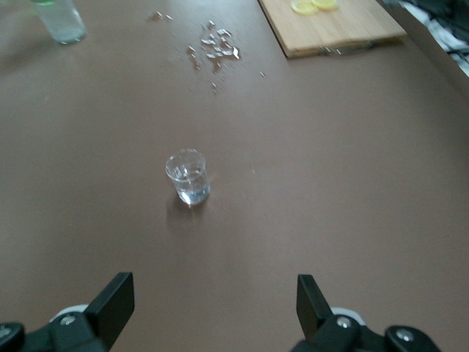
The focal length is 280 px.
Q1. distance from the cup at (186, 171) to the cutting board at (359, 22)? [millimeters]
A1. It's about 476 millimeters.

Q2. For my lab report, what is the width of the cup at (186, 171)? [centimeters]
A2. Around 5.2 centimeters across.

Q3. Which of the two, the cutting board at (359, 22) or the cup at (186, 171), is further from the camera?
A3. It's the cutting board.

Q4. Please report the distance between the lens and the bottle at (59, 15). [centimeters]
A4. Somewhere near 57.5 centimeters.

